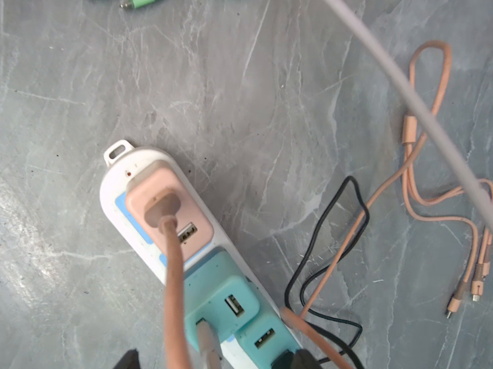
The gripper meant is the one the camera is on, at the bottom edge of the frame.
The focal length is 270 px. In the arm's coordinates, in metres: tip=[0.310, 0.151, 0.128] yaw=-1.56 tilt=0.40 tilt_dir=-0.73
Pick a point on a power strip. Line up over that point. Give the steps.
Power strip: pixel (127, 160)
Where the gripper would land: (196, 304)
Error right in the image: about -0.031 m
Error up in the image: about 0.065 m
Image right, in the arm's axes = (cos(yaw), sin(yaw)) = (cos(-1.56), sin(-1.56)) = (0.011, -1.000)
Image up, in the arm's axes = (-sin(yaw), cos(yaw)) = (1.000, 0.011)
Move = error right * image right + error up * image up = -0.031 * (0.011, -1.000) + 0.065 * (1.000, 0.011) = (0.065, 0.032) m
New position = tip + move = (0.310, 0.151) + (0.065, 0.032) = (0.375, 0.183) m
Distance to move = sqrt(0.065^2 + 0.032^2) = 0.072 m
Already lined up (within 0.02 m)? 0.072 >= 0.02, so no
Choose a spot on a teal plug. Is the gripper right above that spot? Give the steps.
Teal plug: pixel (222, 299)
Where the gripper would land: (196, 304)
Error right in the image: about 0.013 m
Error up in the image: about 0.002 m
Image right, in the arm's axes = (cos(yaw), sin(yaw)) = (cos(-1.56), sin(-1.56)) = (0.011, -1.000)
Image up, in the arm's axes = (-sin(yaw), cos(yaw)) = (1.000, 0.011)
Move = error right * image right + error up * image up = 0.013 * (0.011, -1.000) + 0.002 * (1.000, 0.011) = (0.002, -0.013) m
New position = tip + move = (0.310, 0.151) + (0.002, -0.013) = (0.312, 0.138) m
Distance to move = sqrt(0.002^2 + (-0.013)^2) = 0.013 m
Lined up (within 0.02 m)? 0.013 < 0.02, so yes
